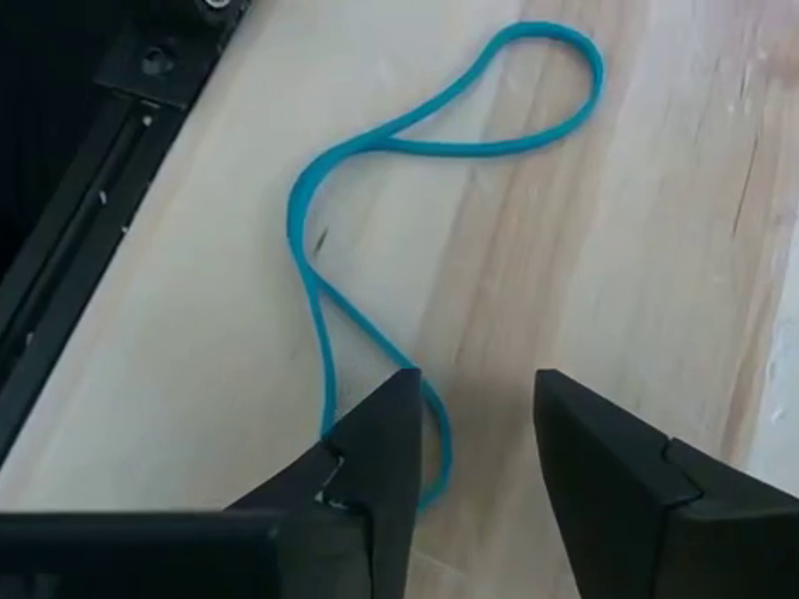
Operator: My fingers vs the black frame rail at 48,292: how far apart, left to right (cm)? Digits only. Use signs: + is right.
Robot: -9.5
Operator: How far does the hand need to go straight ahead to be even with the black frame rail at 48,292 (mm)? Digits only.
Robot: 17
